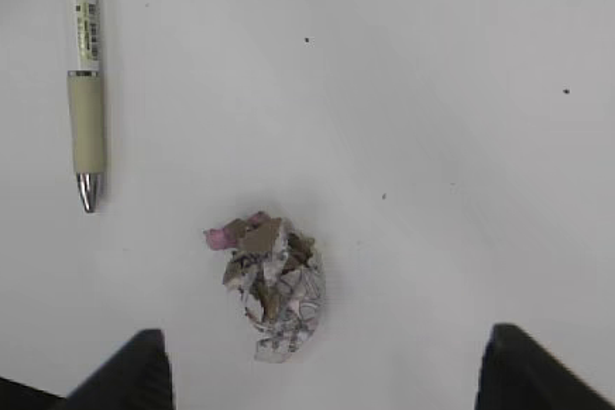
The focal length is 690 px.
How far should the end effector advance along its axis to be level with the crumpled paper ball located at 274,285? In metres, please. About 0.13 m.
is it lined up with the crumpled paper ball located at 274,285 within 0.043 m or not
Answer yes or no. no
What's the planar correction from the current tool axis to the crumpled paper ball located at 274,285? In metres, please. 0.02 m to the left / 0.07 m down.
